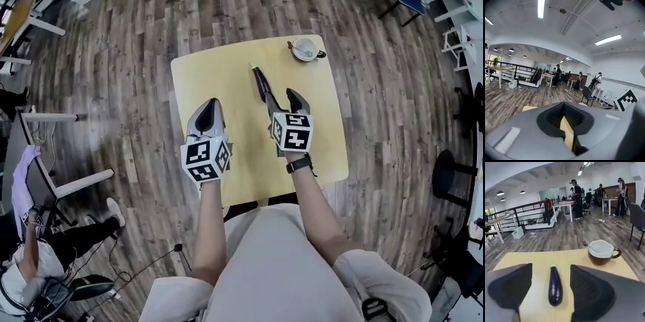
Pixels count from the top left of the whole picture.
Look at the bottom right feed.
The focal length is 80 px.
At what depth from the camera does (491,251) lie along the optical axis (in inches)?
68.66

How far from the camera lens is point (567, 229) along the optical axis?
2.46m

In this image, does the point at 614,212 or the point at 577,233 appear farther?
the point at 614,212

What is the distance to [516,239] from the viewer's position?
2.29 meters

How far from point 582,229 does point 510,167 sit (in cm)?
344.1

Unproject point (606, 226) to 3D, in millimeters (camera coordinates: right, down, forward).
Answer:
(1361, -466, 2404)

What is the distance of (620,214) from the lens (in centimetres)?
321.9

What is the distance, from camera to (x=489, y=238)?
8.674 ft

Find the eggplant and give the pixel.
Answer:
(555,286)

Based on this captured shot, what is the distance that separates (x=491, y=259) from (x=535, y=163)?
127.62 inches

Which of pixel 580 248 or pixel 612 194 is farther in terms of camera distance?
pixel 612 194

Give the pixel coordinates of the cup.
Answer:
[602,250]

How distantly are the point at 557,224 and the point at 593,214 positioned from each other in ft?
6.93

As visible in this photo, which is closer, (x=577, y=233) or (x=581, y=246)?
(x=581, y=246)

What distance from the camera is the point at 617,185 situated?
3.48 meters

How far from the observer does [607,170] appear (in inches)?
137.42

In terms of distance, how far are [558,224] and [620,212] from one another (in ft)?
9.88

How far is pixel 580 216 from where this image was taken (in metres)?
3.42

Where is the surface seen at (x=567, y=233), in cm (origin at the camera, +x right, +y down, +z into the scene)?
(7.1, -26.1, 227.9)
